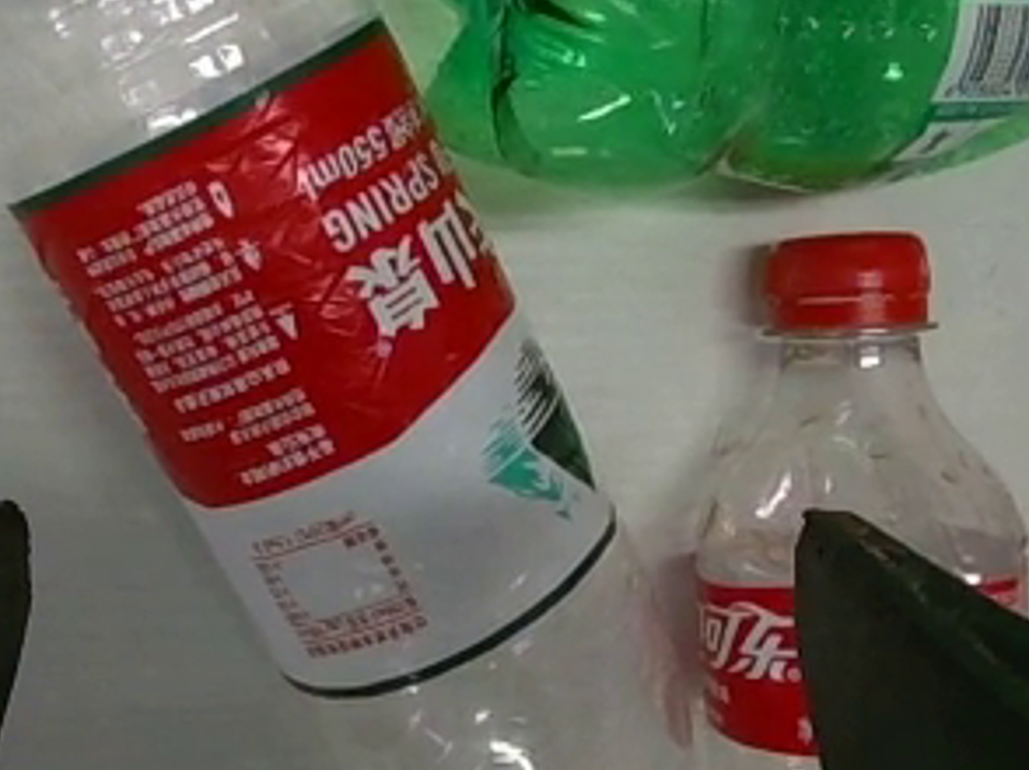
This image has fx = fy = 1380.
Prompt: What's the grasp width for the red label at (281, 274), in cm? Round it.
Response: 6 centimeters.

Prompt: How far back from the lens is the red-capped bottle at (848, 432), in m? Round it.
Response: 0.25 meters.

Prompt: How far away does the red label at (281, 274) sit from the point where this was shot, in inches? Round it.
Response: 7 inches.

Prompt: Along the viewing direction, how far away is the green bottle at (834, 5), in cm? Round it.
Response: 20 centimeters.

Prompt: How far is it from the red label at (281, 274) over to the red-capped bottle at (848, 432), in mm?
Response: 115 millimeters.

